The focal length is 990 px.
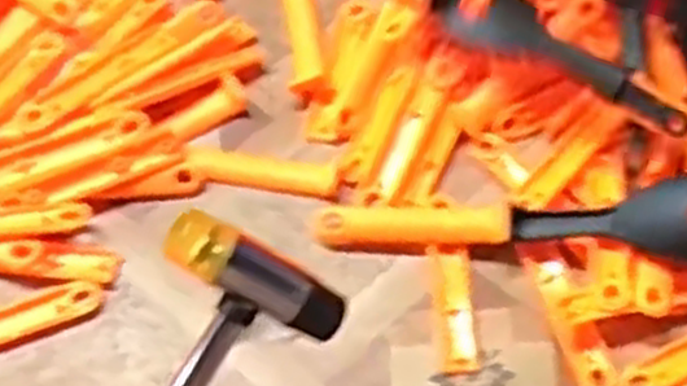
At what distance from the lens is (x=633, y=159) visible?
40.0cm

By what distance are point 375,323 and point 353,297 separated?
0.046 ft

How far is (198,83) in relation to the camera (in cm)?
43.4

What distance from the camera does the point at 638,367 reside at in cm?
36.4

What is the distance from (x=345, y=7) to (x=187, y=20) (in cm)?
7.2

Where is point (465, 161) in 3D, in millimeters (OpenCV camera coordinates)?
(52, -13, 417)

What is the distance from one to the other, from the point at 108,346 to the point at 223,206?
7.3 centimetres

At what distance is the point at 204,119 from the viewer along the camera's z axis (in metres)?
0.430

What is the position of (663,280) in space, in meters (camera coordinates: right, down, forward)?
(0.121, 0.033, 0.369)

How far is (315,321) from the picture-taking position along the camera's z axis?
0.313 meters

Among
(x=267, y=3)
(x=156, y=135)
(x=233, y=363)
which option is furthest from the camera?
(x=267, y=3)

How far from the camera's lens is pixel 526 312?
383 millimetres

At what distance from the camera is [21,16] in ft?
1.488

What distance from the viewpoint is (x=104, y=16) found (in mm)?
446

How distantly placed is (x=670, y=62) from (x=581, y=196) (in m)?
0.064

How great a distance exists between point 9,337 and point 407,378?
15.4 cm

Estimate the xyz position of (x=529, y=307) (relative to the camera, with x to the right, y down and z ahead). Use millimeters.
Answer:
(73, 45, 384)

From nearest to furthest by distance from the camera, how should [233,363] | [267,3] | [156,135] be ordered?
[233,363], [156,135], [267,3]

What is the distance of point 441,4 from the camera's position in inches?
16.50

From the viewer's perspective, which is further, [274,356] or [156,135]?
[156,135]

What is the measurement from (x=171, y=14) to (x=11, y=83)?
0.076 metres

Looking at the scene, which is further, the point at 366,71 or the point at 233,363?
the point at 366,71

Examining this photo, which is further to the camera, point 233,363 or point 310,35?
point 310,35
